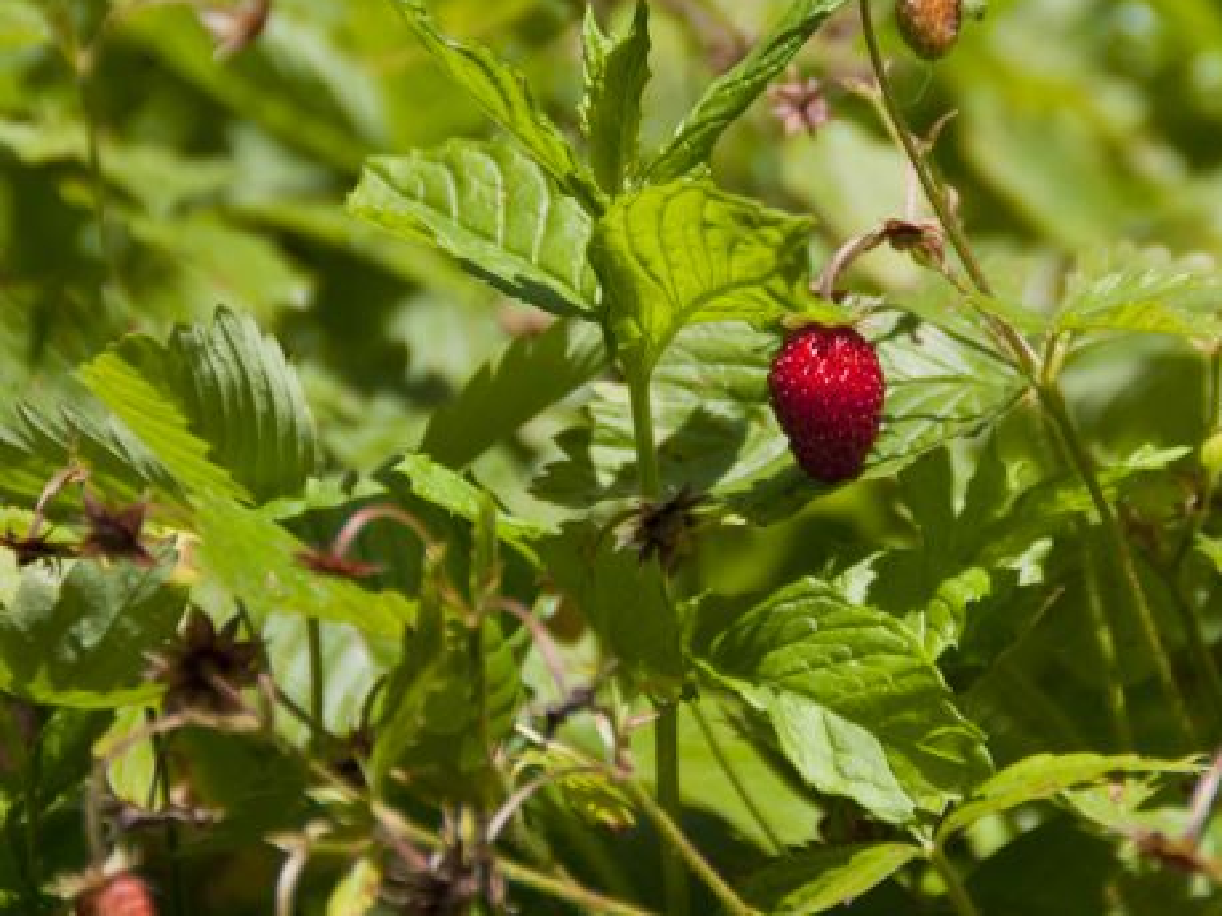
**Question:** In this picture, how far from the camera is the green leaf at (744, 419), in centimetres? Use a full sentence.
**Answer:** Seen from the camera, the green leaf at (744, 419) lies at a depth of 37.2 cm.

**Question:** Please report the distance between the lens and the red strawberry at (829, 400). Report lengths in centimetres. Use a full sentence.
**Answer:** The camera is separated from the red strawberry at (829, 400) by 34.0 cm.

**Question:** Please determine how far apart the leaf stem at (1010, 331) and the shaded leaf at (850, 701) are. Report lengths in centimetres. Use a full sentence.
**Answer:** distance from the leaf stem at (1010, 331) to the shaded leaf at (850, 701) is roughly 4.3 cm

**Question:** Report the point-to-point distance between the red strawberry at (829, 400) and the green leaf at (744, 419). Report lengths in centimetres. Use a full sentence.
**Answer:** A string stretched from the red strawberry at (829, 400) to the green leaf at (744, 419) would measure 3.4 cm.

